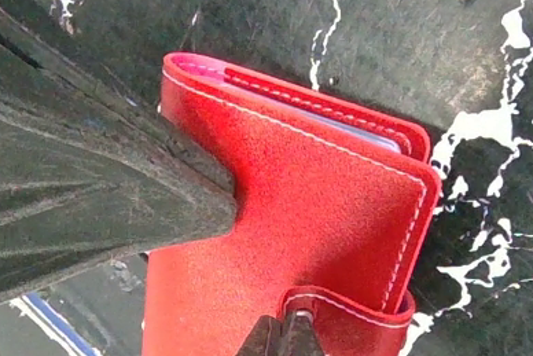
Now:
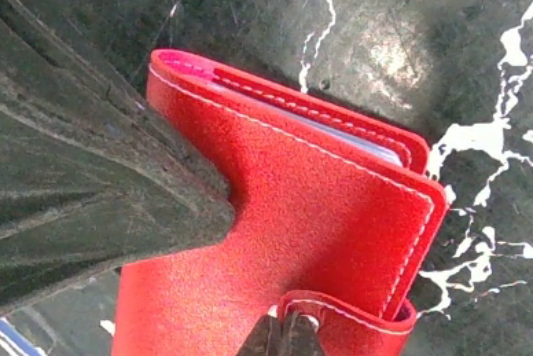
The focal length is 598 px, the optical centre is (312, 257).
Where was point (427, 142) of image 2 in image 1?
[429, 131]
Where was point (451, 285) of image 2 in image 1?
[470, 280]
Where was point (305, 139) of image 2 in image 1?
[305, 131]
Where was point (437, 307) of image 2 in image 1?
[458, 304]
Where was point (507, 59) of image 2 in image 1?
[510, 42]
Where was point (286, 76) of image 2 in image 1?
[298, 74]
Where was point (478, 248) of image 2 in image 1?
[495, 240]
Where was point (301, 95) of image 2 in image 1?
[309, 91]
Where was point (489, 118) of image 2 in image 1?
[496, 105]
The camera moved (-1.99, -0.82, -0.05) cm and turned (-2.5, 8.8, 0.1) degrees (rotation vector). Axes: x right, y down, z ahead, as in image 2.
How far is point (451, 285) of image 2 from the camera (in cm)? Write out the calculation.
Match in image 1: (470, 280)
Lens distortion: small
With the camera's turn undone = (470, 280) rotated by (2.5, -8.8, -0.1) degrees = (375, 253)
Shift in x = 375 − 451 = -76 px
Pixels from centre = 375 − 312 = 63 px
Depth = (focal length × move right − pixels from centre × move ahead) / shift = (598 × (-1.99) − 63 × (-0.05)) / (-76) = (-1190.02 − (-3.15)) / (-76) = -1186.87 / (-76) = 15.6 cm
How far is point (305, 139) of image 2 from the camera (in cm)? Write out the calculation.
Match in image 1: (305, 131)
Lens distortion: small
With the camera's turn undone = (305, 131) rotated by (2.5, -8.8, -0.1) degrees = (211, 102)
Shift in x = 211 − 305 = -94 px
Pixels from centre = 211 − 312 = -101 px
Depth = (focal length × move right − pixels from centre × move ahead) / shift = (598 × (-1.99) − (-101) × (-0.05)) / (-94) = (-1190.02 − 5.05) / (-94) = -1195.07 / (-94) = 12.7 cm
